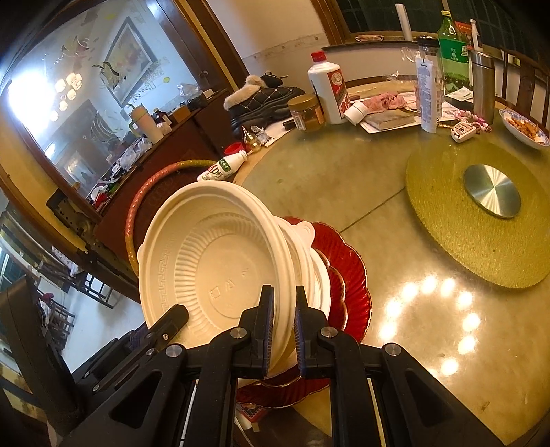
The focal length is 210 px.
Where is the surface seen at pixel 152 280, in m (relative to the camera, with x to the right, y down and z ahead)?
(-0.115, 0.039, 0.162)

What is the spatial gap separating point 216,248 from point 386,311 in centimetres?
20.1

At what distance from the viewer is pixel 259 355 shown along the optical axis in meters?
0.074

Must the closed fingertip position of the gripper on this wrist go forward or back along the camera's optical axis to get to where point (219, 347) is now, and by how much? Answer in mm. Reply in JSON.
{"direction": "back", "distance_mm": 57}

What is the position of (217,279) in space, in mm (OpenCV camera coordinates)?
(-55, 37, 177)

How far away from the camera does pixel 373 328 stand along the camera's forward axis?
0.698 feet

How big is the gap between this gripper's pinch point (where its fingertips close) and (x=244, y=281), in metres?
0.048

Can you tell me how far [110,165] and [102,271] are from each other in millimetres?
609

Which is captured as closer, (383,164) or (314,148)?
(383,164)

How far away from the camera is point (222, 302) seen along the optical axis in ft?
0.562

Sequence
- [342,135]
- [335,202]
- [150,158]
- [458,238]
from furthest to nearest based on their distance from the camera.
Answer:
[150,158] > [342,135] > [335,202] > [458,238]

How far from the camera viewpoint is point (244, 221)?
159 millimetres

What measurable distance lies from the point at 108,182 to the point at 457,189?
4.473 ft

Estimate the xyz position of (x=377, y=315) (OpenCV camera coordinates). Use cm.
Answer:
(11.4, 9.3, 22.0)

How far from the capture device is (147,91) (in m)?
0.896

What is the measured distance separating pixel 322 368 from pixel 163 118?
141.9 cm

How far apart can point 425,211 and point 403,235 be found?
4.8 cm

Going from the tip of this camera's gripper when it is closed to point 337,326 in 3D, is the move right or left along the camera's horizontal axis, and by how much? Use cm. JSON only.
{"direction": "right", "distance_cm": 5.0}

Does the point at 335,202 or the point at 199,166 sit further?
the point at 199,166

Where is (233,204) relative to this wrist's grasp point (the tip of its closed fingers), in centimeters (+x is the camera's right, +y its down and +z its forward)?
(-3.4, -5.9, 1.8)

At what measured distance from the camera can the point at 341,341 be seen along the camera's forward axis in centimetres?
7.5

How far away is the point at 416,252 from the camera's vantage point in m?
0.240

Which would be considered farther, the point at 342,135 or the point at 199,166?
the point at 199,166

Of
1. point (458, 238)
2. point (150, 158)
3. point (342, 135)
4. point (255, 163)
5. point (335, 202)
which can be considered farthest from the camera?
point (150, 158)

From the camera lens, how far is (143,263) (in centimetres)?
15.8

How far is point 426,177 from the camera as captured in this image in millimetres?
272

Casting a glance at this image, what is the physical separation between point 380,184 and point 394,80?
0.628 meters
